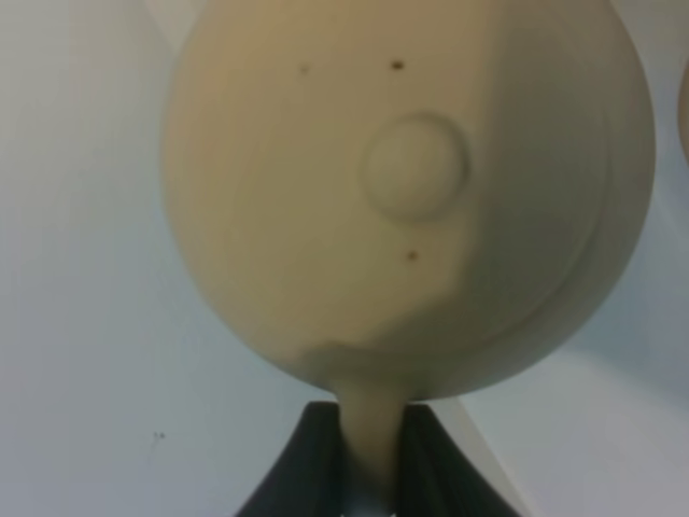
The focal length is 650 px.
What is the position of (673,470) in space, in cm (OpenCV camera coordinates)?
(11.2, 7.2, 22.9)

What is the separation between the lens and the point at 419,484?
9.7 centimetres

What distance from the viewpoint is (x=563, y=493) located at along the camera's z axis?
0.28 meters

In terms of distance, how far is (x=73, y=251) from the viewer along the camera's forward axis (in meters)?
0.29

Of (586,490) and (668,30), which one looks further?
(586,490)

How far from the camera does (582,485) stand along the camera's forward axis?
265 mm

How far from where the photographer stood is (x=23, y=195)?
0.28 m

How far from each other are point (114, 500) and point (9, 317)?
3.67 inches

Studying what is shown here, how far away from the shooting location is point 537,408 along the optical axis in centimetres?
26.6

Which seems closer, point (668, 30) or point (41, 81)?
point (668, 30)

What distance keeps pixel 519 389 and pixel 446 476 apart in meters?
0.19

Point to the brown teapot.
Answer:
(410, 194)

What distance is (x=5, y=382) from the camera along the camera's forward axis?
28.7 centimetres

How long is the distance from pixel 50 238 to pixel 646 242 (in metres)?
0.24

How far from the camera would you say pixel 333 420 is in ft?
0.36

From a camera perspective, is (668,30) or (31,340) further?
(31,340)

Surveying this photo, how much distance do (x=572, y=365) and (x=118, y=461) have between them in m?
0.20

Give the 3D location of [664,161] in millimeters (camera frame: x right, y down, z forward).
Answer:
(89, -29, 186)
